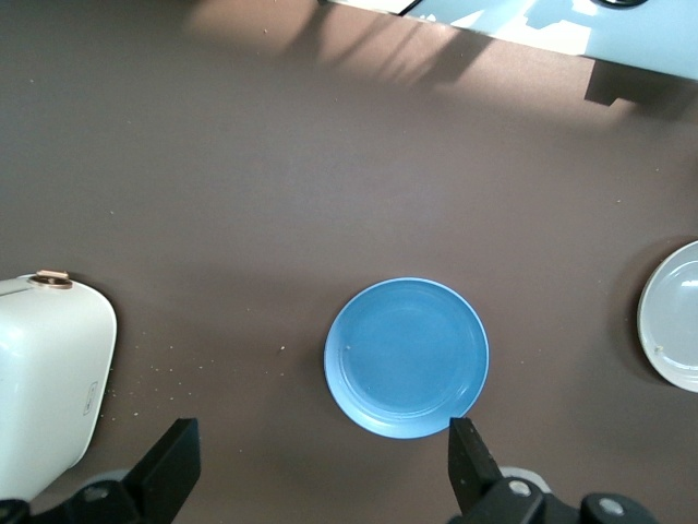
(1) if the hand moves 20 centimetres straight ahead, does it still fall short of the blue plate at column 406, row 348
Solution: yes
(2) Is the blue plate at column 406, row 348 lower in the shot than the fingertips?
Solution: no
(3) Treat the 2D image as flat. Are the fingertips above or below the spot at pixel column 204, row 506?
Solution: above
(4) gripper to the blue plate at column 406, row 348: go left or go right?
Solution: right
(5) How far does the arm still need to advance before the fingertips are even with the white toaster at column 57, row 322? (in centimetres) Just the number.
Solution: 23.1
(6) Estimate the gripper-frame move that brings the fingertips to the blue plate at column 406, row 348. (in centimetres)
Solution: right: 7.6, down: 7.2, forward: 35.8
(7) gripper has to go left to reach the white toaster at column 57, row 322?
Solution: yes
